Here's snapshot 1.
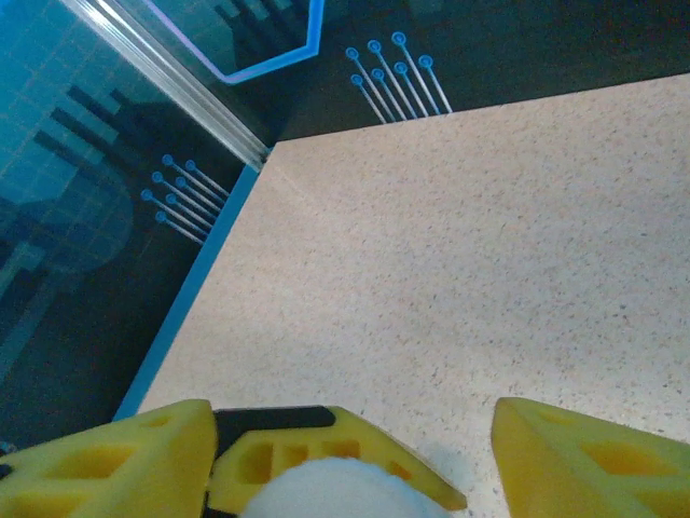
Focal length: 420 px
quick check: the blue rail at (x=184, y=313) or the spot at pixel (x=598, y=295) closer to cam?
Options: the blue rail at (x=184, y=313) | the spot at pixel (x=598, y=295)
the spot at pixel (x=598, y=295)
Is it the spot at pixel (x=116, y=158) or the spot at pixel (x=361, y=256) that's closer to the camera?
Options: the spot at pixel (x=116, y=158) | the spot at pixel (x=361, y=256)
the spot at pixel (x=361, y=256)
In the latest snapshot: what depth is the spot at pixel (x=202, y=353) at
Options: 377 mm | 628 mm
628 mm
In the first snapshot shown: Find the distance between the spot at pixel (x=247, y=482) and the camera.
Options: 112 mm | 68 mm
112 mm
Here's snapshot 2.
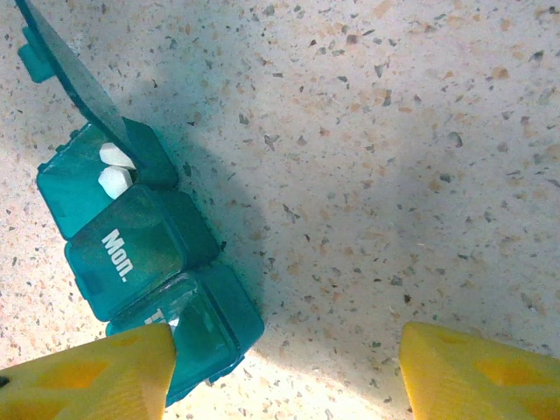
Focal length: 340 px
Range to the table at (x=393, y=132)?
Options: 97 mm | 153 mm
97 mm
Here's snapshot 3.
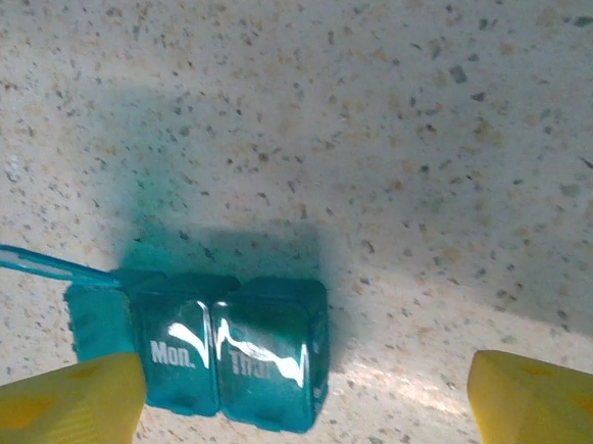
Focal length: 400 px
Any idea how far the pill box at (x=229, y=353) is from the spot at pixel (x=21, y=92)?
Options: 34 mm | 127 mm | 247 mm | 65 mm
127 mm
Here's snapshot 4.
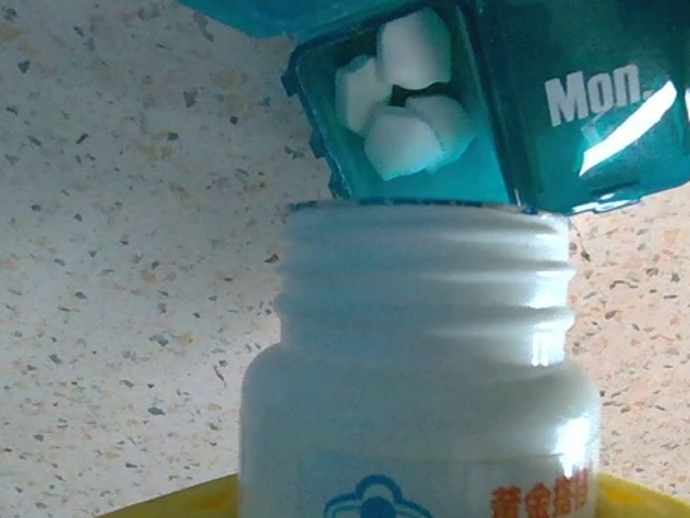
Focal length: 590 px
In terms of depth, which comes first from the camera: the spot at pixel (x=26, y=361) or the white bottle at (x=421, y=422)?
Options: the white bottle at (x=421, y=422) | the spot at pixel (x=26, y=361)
the white bottle at (x=421, y=422)
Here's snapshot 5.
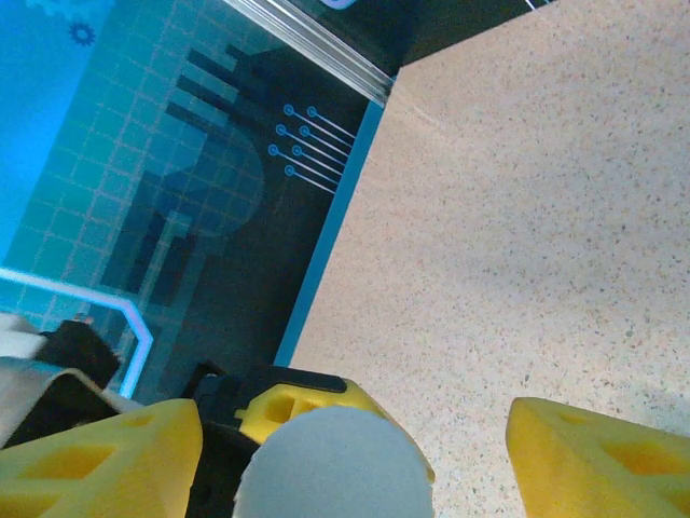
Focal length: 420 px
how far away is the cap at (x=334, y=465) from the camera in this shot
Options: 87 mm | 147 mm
87 mm
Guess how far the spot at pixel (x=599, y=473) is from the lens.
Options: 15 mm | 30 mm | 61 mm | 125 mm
61 mm
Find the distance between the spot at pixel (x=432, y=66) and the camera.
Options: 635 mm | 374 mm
635 mm
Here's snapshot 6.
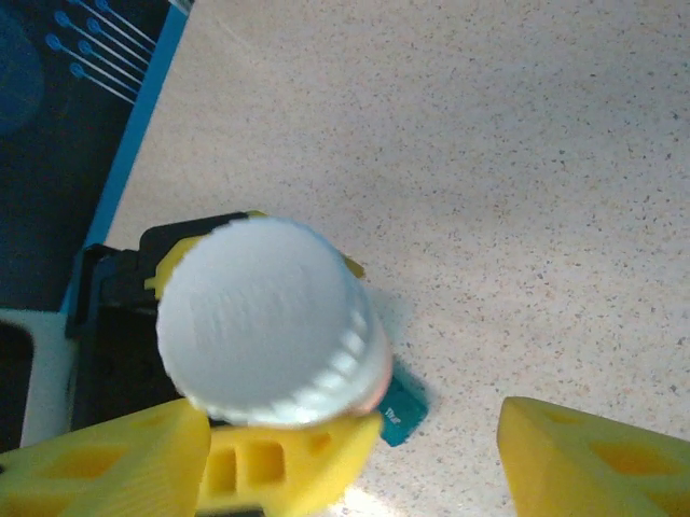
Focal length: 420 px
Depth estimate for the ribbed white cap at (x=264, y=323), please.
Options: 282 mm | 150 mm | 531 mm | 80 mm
80 mm
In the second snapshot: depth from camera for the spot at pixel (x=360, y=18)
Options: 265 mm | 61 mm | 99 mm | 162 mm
99 mm
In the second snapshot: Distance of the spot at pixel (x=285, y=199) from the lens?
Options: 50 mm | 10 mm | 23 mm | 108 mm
108 mm
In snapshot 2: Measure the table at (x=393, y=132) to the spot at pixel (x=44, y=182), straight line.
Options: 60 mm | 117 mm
117 mm
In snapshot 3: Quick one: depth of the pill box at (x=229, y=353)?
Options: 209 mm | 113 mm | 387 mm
113 mm
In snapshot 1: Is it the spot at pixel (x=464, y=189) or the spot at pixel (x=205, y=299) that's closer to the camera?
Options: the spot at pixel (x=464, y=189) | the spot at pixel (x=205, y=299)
the spot at pixel (x=464, y=189)
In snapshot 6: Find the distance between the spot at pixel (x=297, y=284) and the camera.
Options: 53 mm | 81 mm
81 mm
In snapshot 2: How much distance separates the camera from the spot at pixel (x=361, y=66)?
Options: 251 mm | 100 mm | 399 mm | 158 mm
100 mm
